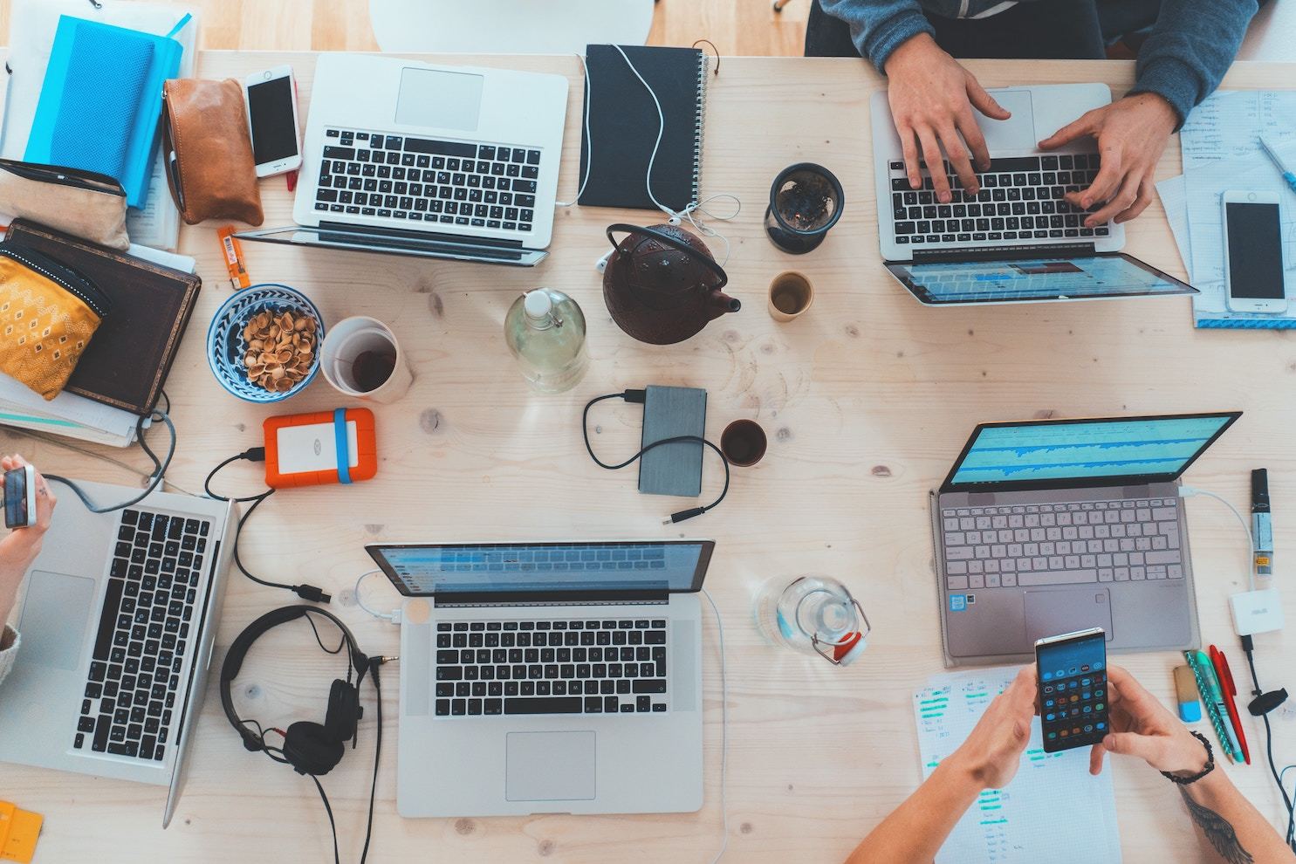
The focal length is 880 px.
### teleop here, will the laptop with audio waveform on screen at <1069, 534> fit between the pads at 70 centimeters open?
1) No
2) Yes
2) Yes

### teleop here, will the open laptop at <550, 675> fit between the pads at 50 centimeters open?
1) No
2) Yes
2) Yes

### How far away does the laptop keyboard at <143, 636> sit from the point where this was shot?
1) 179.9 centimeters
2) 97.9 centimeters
2) 97.9 centimeters

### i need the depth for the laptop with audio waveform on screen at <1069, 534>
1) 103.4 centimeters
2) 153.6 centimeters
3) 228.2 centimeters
1) 103.4 centimeters

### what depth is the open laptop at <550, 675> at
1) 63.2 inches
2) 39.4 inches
2) 39.4 inches

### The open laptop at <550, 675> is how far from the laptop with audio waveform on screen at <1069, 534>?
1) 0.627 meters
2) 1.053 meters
1) 0.627 meters

